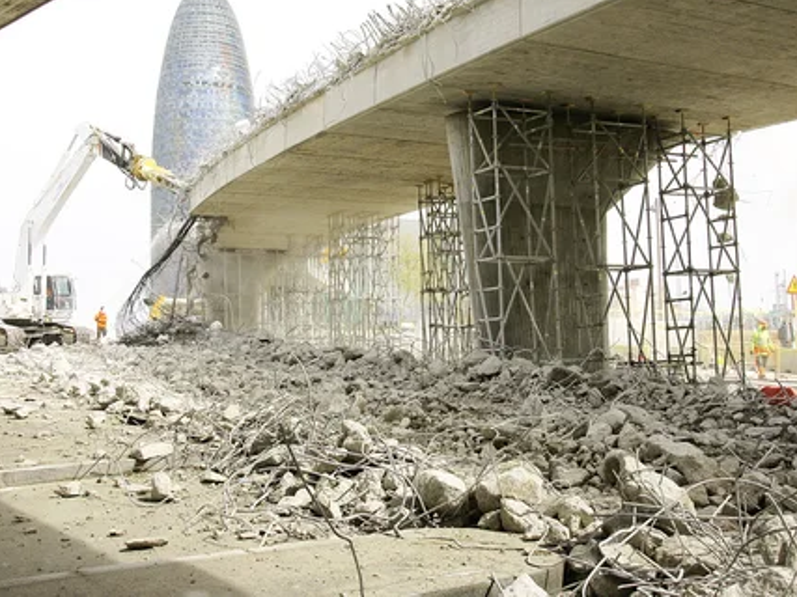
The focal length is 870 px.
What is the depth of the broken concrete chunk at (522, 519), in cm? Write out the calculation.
Endpoints: (498, 509), (546, 530)
True span ~ 29.6 cm
Span in pixels = sqrt((546 - 498)**2 + (530 - 509)**2) = 52 px
Depth = focal length * true span / span in pixels = 870 * 29.6 / 52 = 495.2 cm
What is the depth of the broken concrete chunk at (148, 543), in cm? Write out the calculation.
Endpoints: (124, 546), (168, 541)
True span ~ 23.7 cm
Span in pixels = sqrt((168 - 124)**2 + (546 - 541)**2) = 44 px
Depth = focal length * true span / span in pixels = 870 * 23.7 / 44 = 468.6 cm
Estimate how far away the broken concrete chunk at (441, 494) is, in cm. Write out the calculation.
Endpoints: (415, 490), (469, 490)
True span ~ 32.5 cm
Span in pixels = 469 - 415 = 54 px
Depth = focal length * true span / span in pixels = 870 * 32.5 / 54 = 523.6 cm
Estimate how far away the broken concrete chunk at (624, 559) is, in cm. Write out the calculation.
Endpoints: (598, 547), (658, 568)
True span ~ 30.5 cm
Span in pixels = sqrt((658 - 598)**2 + (568 - 547)**2) = 64 px
Depth = focal length * true span / span in pixels = 870 * 30.5 / 64 = 414.6 cm
